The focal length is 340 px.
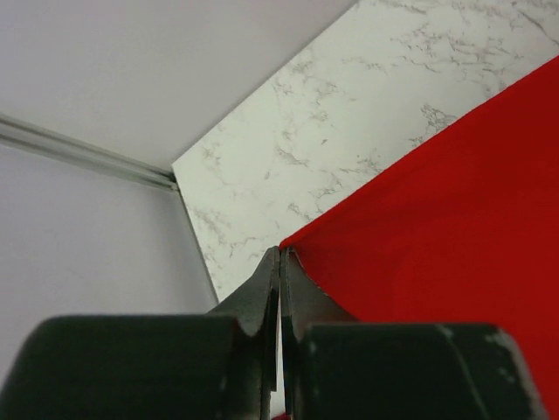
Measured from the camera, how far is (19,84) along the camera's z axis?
17.37 inches

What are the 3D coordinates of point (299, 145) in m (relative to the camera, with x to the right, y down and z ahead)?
(0.024, -0.106, 0.552)

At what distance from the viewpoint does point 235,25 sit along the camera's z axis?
0.498 meters

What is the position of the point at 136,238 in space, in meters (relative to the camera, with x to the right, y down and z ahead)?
(-0.253, 0.046, 0.584)

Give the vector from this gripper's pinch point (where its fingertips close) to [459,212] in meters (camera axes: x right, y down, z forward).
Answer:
(0.113, -0.018, 0.066)

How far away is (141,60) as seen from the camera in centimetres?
48.5

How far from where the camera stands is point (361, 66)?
0.522m

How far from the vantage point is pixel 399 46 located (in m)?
0.496

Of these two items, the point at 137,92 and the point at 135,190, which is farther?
the point at 135,190

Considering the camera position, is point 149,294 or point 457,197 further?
point 149,294

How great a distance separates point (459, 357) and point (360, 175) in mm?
476

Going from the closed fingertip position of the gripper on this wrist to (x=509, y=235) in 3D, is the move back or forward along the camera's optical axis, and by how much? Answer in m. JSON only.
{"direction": "forward", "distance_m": 0.064}

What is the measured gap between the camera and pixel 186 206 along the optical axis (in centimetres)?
65.8

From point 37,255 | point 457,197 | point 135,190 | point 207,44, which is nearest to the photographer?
point 457,197

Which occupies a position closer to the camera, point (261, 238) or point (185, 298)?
point (261, 238)

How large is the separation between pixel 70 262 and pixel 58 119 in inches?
8.53

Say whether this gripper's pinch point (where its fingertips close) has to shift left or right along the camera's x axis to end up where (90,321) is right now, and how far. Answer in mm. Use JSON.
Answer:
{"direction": "left", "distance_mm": 18}

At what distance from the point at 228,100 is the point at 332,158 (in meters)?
0.233

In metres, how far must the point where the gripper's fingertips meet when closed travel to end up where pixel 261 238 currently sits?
0.412

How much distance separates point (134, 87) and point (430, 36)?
0.438m

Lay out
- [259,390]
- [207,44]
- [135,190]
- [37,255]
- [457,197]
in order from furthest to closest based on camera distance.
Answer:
[135,190]
[207,44]
[37,255]
[457,197]
[259,390]

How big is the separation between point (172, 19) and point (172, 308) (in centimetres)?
43.3

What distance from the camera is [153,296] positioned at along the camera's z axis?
1.796 feet

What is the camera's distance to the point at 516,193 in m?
0.207

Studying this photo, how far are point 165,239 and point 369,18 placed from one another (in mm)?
514

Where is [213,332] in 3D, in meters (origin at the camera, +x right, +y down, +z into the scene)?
(-0.007, 0.012, 0.033)

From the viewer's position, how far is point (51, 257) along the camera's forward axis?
0.442 m
